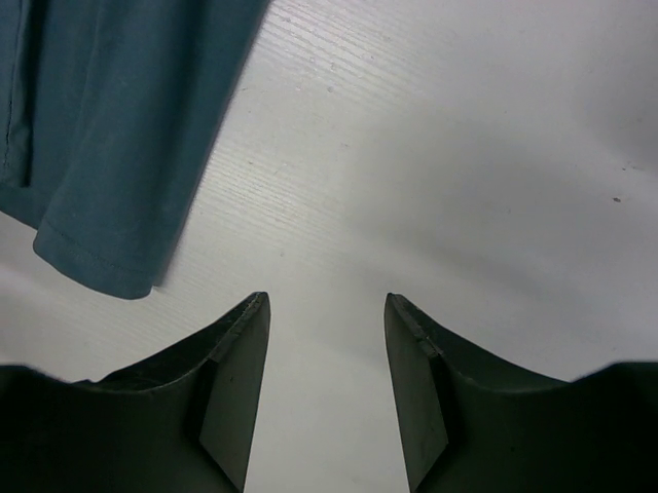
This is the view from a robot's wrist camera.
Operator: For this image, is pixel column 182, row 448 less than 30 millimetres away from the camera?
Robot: Nope
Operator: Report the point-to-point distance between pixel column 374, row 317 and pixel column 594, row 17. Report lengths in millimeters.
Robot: Roughly 187 millimetres
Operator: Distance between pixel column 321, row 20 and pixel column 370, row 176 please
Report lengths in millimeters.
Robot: Roughly 82 millimetres
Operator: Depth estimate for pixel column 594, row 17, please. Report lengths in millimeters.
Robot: Roughly 183 millimetres
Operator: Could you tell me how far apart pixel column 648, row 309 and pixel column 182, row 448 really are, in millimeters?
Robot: Roughly 254 millimetres
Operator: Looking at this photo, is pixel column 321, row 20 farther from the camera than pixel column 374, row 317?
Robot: Nope
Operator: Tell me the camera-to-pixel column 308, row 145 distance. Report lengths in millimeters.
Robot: Roughly 221 millimetres
